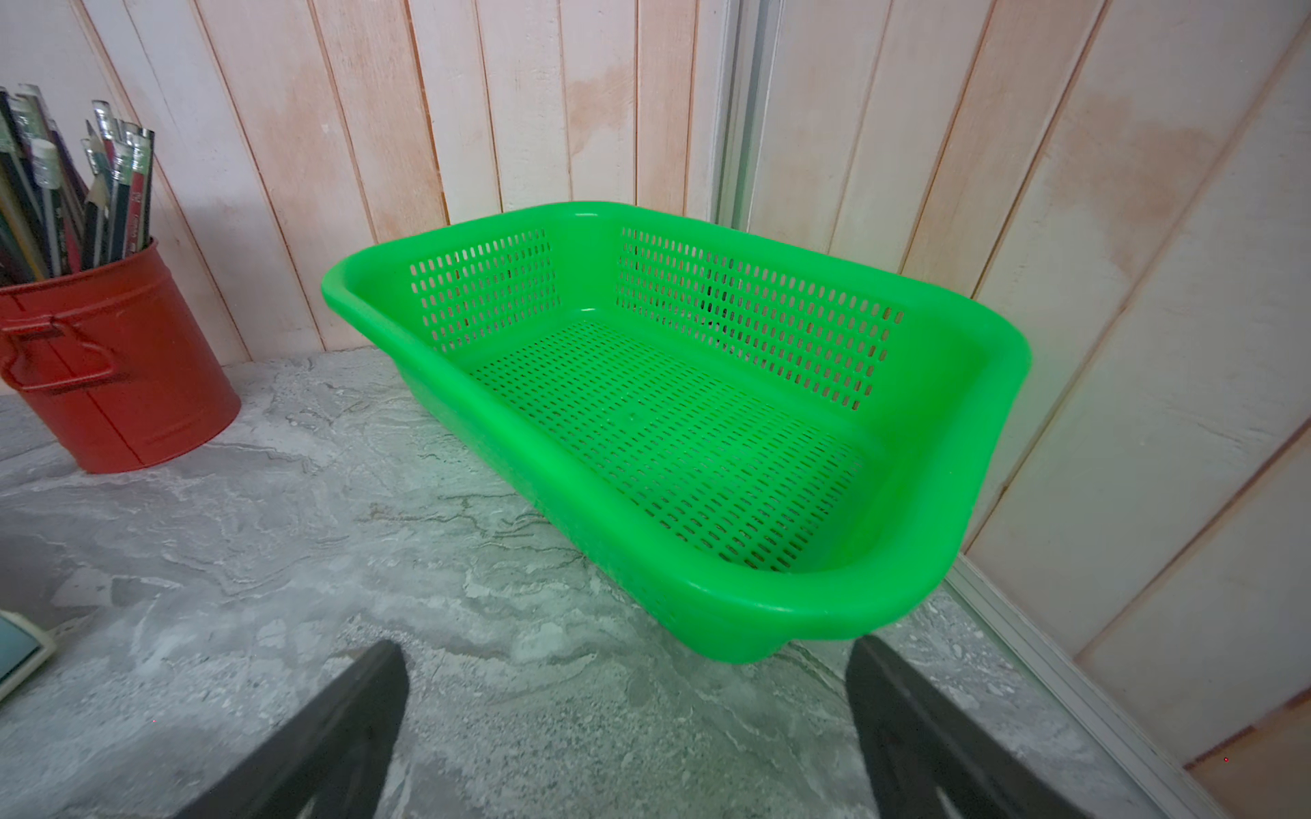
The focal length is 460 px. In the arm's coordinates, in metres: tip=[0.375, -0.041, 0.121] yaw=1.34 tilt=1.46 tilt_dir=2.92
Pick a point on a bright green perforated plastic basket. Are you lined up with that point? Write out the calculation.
Bright green perforated plastic basket: pixel (709, 589)
Where the gripper would land if it went straight down: below the image
Offset right in the image: about 0.019 m
Offset up in the image: about 0.027 m
Image right, in the arm's axes = (cos(yaw), sin(yaw)) = (cos(1.34), sin(1.34)) = (0.229, 0.973)
Image up, in the arm's axes = (-sin(yaw), cos(yaw)) = (-0.973, 0.229)
Move = offset right * image right + offset up * image up = 0.019 * (0.229, 0.973) + 0.027 * (-0.973, 0.229) = (-0.022, 0.025) m
New position = tip + move = (0.375, -0.041) + (-0.022, 0.025) = (0.353, -0.016) m
Distance to move = sqrt((-0.022)^2 + 0.025^2) = 0.033 m
Lined up (within 0.02 m)? 0.033 >= 0.02, so no
